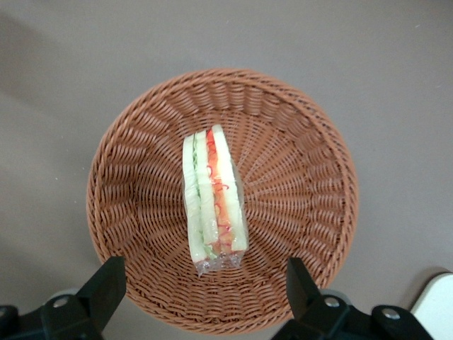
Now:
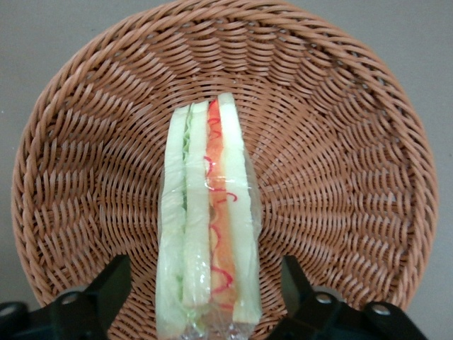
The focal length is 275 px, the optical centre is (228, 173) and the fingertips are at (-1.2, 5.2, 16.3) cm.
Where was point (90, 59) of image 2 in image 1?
[132, 114]
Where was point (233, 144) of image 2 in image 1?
[224, 157]
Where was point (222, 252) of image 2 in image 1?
[222, 216]
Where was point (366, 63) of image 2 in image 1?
[300, 100]
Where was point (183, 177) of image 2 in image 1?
[196, 178]
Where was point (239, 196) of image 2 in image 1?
[230, 186]
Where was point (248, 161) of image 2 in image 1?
[235, 167]
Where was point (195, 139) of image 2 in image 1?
[200, 156]
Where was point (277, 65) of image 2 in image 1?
[248, 104]
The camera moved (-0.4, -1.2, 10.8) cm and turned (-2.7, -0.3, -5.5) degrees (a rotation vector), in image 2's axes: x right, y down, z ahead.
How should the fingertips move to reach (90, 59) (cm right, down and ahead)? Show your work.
Match in image 1: (132, 114)
Lens distortion: small
Corrected for the turn = (132, 114) rotated by (2.7, 0.3, 5.5) degrees = (139, 91)
Shift in x = 139 - 90 = 49 px
Pixels from centre = 139 - 228 = -89 px
Depth = (focal length * move right - pixels from centre * move ahead) / shift = (275 * (-0.4) - (-89) * 10.8) / 49 = (-110 - (-961.2)) / 49 = 851.2 / 49 = 17.4 cm
Right of the camera = (x - centre x) * depth / focal length = (90 - 228) * 17.4 / 275 = -8.7 cm
Down from the camera = (y - centre y) * depth / focal length = (59 - 173) * 17.4 / 275 = -7.2 cm
From the fingertips = (right, down, depth) - fingertips = (-8.7, -7.2, 17.4) - (-1.2, 5.2, 16.3) = (-7.5, -12.4, 1.1) cm
Is that point where the fingertips would close? no
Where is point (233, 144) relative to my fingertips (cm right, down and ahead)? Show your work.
Match in image 1: (224, 157)
Lens distortion: small
Corrected for the turn = (224, 157) rotated by (2.7, 0.3, 5.5) degrees = (228, 144)
Shift in x = 228 - 233 = -5 px, too small to triangulate
Depth by eye ~ 16.0 cm
Right of the camera = (x - centre x) * depth / focal length = (233 - 228) * 16.0 / 275 = 0.3 cm
Down from the camera = (y - centre y) * depth / focal length = (144 - 173) * 16.0 / 275 = -1.7 cm
From the fingertips = (right, down, depth) - fingertips = (0.3, -1.7, 16.0) - (-1.2, 5.2, 16.3) = (1.5, -6.9, -0.3) cm
Is that point where the fingertips would close? no
